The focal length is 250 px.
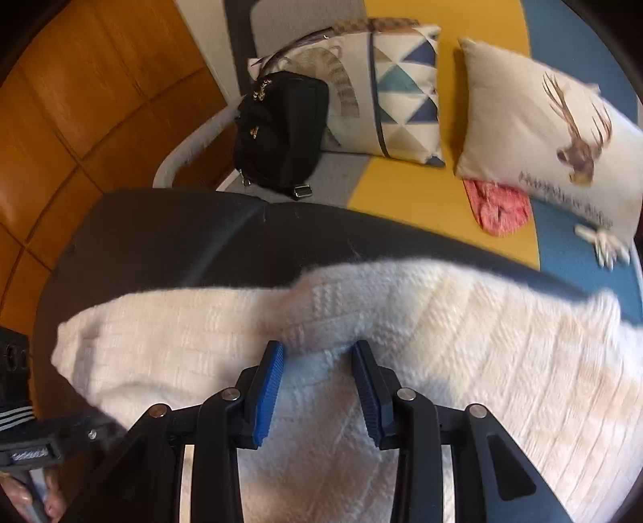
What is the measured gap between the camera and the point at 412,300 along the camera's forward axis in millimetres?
118

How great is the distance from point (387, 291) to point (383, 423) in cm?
6.8

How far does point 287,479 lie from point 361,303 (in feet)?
0.335

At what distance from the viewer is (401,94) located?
0.361 m

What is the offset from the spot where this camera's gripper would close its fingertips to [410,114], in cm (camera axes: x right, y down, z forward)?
(17.9, -36.5, 26.1)

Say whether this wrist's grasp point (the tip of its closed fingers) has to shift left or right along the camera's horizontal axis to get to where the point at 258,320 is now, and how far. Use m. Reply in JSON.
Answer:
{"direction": "left", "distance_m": 0.038}

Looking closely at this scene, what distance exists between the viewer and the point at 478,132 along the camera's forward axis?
336mm

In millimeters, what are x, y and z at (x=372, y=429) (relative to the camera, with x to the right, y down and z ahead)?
(18, 52, 72)

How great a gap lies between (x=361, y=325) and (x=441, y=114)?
53.1cm

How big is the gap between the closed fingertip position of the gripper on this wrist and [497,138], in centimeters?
48.8

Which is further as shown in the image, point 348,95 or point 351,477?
point 348,95

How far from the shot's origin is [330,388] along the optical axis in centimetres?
11.4

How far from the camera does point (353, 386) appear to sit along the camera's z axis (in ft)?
0.363

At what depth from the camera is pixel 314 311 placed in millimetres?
124

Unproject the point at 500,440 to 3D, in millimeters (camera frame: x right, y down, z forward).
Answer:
(55, 49, 48)

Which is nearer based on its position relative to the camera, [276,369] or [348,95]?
[276,369]

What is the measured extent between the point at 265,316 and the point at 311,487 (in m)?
0.101

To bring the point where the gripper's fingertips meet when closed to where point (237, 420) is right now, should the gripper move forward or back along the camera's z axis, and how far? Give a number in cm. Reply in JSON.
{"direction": "back", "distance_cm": 6.1}

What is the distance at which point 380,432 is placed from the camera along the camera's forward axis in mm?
66

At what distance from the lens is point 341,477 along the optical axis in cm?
9.1

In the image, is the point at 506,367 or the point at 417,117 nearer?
the point at 506,367

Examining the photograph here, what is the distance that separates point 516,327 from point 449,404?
0.184 feet

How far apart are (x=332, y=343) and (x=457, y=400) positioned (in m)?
0.069

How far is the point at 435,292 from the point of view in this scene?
0.118m

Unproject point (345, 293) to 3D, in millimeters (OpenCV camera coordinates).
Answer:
(13, 7, 124)
